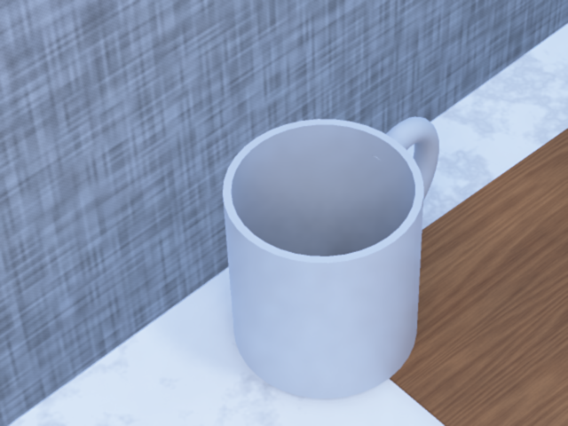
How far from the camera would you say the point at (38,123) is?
roughly 80.4 cm
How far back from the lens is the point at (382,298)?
roughly 56.6 cm
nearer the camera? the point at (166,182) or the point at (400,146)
the point at (400,146)
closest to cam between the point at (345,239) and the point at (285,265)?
the point at (285,265)
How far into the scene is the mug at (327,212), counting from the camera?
roughly 62.4 cm
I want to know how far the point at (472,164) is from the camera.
roughly 68.3 cm
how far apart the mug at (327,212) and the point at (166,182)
roughly 29.8 cm
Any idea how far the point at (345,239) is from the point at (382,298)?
roughly 7.1 cm
